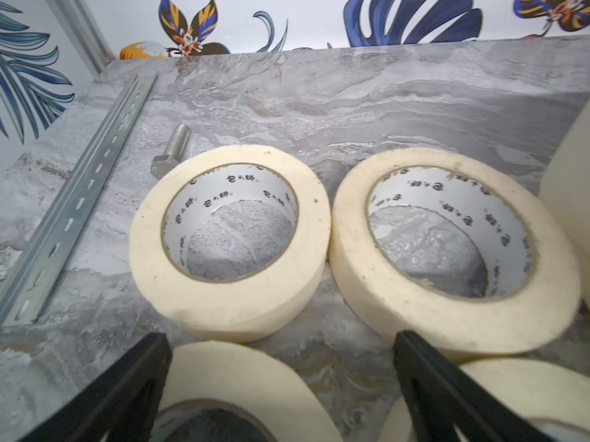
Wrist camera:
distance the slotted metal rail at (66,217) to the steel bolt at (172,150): 3.7 inches
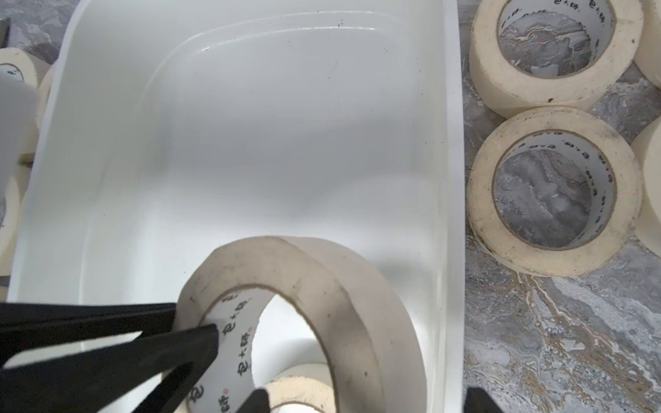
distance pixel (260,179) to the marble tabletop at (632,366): 13.2 inches
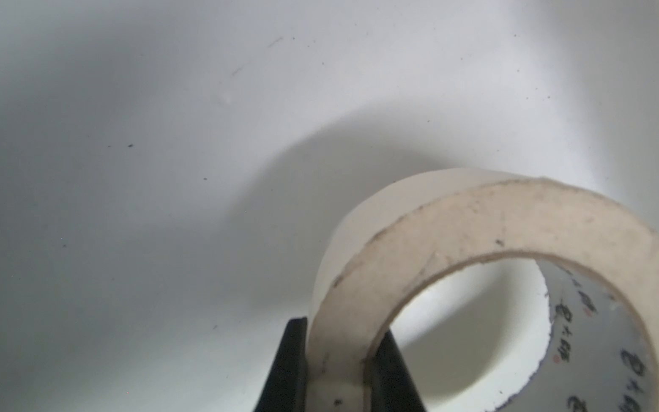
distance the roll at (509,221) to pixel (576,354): 2.6 inches
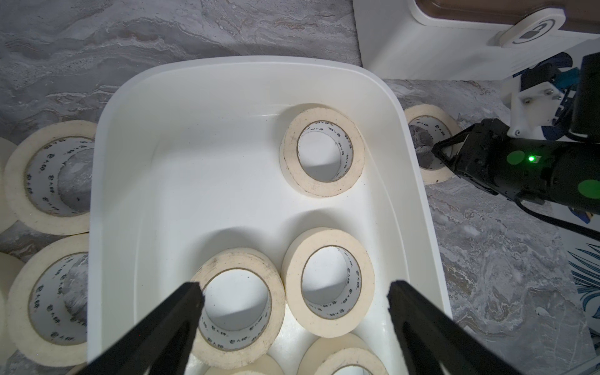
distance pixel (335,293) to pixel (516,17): 15.4 inches
